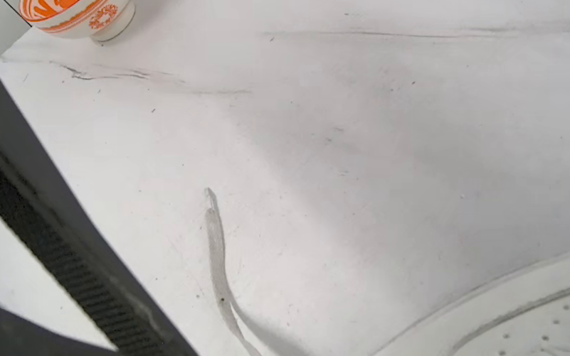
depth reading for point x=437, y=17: 287 mm
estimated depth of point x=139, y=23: 409 mm
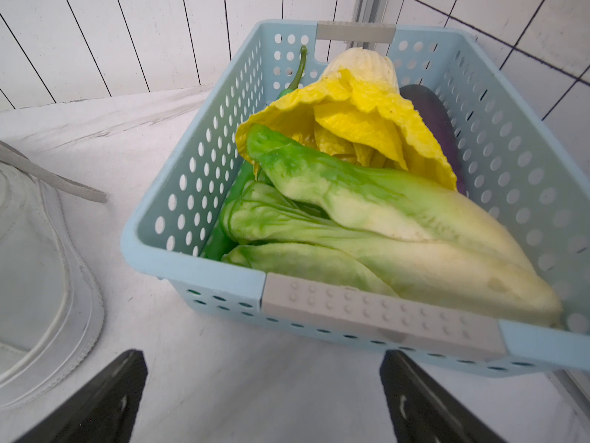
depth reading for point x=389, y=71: 228 mm
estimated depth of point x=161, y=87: 342 mm
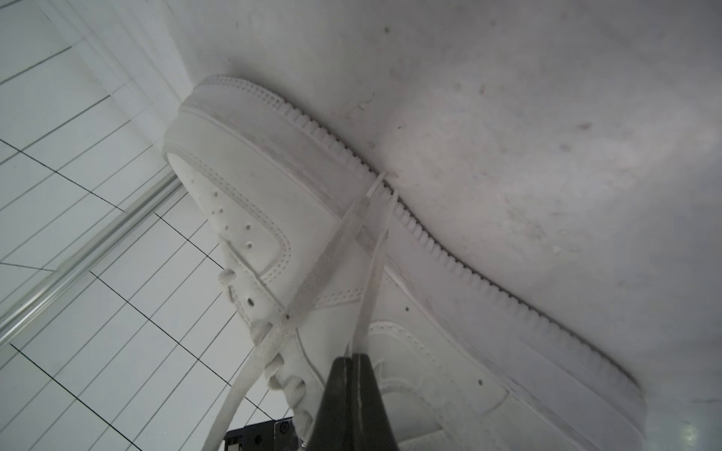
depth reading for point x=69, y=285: 535 mm
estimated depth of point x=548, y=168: 68 mm
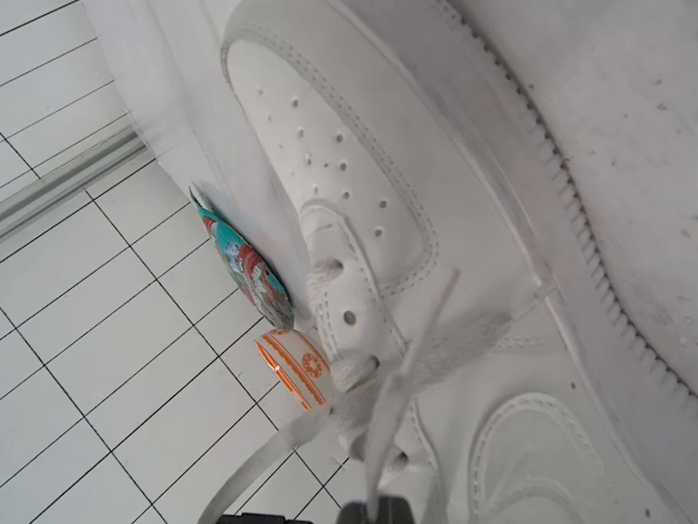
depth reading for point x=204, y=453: 670 mm
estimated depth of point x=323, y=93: 127 mm
